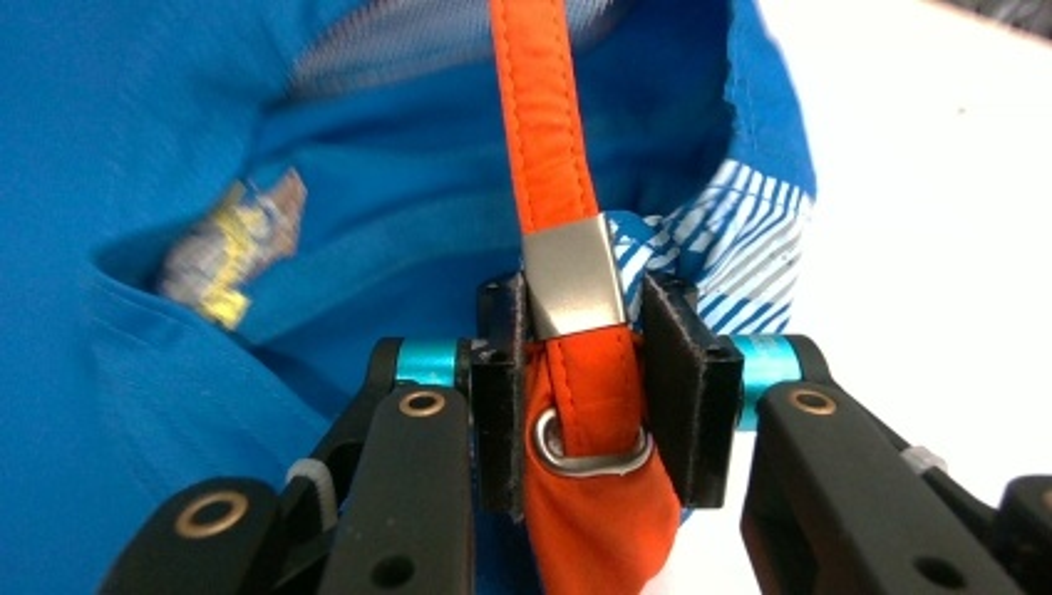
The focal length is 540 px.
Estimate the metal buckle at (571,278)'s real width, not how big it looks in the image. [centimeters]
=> 1.6 centimeters.
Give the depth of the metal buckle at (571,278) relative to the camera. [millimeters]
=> 94 millimeters.
